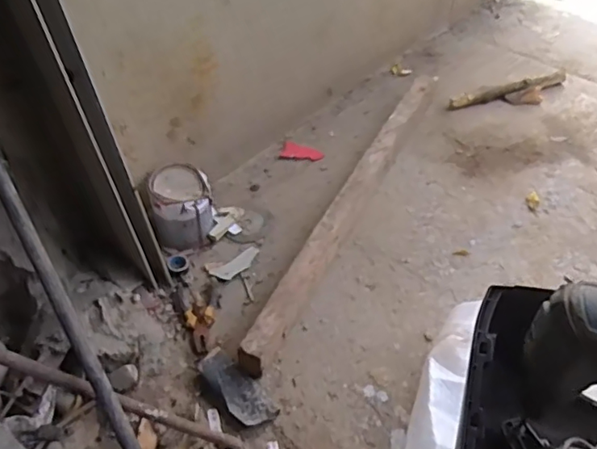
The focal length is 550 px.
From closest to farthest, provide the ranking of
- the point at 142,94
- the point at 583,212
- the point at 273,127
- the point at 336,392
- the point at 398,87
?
the point at 336,392
the point at 142,94
the point at 583,212
the point at 273,127
the point at 398,87

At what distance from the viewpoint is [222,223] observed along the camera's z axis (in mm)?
1087

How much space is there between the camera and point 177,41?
3.098 ft

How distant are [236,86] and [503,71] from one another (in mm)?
739

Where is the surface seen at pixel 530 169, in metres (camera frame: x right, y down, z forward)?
(0.489, -0.115, 1.160)

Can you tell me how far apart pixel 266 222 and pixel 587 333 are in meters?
0.76

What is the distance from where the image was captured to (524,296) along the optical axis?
0.47 meters

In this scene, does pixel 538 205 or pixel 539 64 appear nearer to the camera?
pixel 538 205

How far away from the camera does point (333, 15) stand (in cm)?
123.5

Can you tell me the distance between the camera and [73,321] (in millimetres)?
615

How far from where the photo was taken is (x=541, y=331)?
0.41 meters

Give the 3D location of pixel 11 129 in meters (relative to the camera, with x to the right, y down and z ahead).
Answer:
(-0.404, -0.134, 0.776)

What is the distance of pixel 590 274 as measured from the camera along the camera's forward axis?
37.78 inches

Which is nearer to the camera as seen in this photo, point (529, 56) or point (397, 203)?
point (397, 203)

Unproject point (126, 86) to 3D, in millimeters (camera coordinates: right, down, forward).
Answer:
(-279, -222, 891)

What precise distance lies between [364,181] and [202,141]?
33.1 centimetres

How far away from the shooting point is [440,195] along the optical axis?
1140mm

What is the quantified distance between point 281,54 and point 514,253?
2.029 ft

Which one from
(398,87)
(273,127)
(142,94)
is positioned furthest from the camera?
(398,87)

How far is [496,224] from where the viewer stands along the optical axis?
106.8 centimetres

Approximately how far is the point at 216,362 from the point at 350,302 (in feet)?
0.84

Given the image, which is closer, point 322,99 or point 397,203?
point 397,203

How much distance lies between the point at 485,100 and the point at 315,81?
0.42 meters
